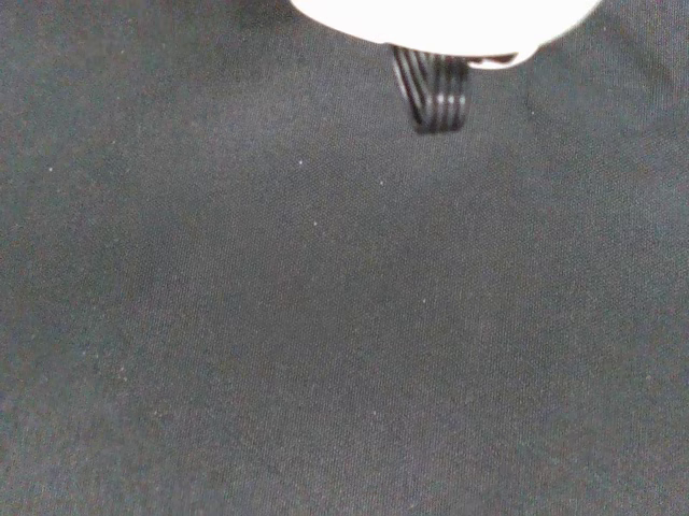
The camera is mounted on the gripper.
**Need depth of point 30,455 from the camera. (Unit: centimeters)**
Around 17.6 cm.

**Where along the depth axis is point 523,370, counting from the camera? (Unit: centimeters)**
Around 17.9 cm.

**What's the camera depth reading for point 570,459? (Unit: centimeters)**
Around 17.4 cm.

**Tell me the distance between point 570,459 and point 451,242. (Unit: centimeters)**
Around 6.6 cm.

